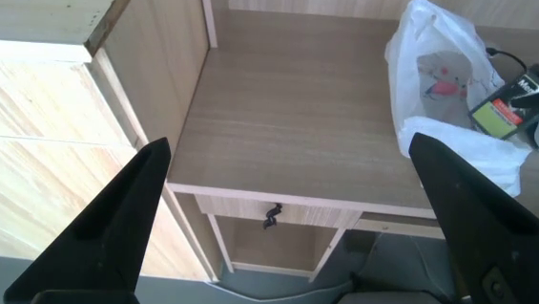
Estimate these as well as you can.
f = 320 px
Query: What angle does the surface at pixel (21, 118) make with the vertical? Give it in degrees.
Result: 0 deg
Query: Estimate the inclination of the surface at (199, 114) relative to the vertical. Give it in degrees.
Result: 90 deg
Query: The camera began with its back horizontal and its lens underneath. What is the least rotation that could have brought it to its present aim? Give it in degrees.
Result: 35 deg
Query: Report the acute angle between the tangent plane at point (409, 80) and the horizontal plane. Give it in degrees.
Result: 13 deg
